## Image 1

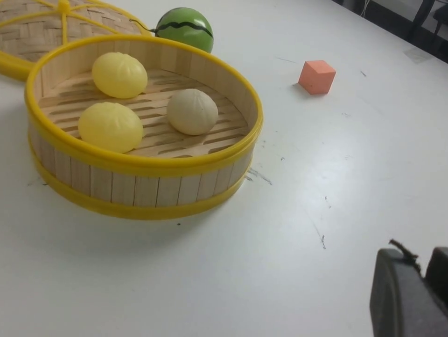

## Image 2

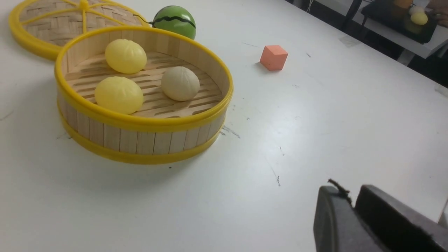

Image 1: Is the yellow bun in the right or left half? left
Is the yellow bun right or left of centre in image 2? left
